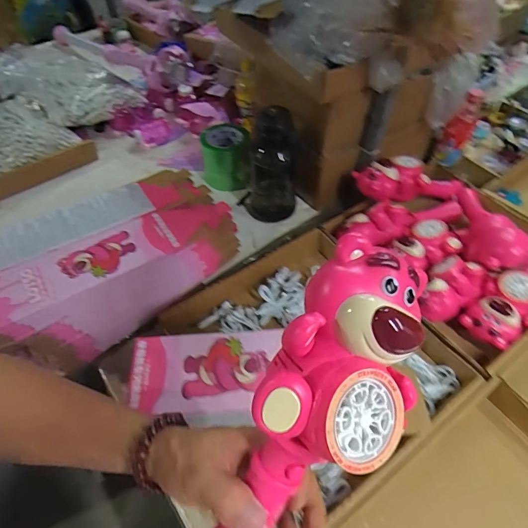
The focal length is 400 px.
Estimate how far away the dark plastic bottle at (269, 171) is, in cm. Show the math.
Edge pixels: (269, 106), (268, 223)
Actual span ≈ 23.0 cm
Span in pixels = √((269 - 268)² + (223 - 106)²) = 117 px
Distance from the camera = focal length × actual span / span in pixels = 400 × 23.0 / 117 = 78.6 cm
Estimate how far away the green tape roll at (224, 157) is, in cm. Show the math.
Edge pixels: (225, 123), (225, 191)
Actual span ≈ 15.6 cm
Span in pixels = 191 - 123 = 68 px
Distance from the camera = focal length × actual span / span in pixels = 400 × 15.6 / 68 = 91.8 cm
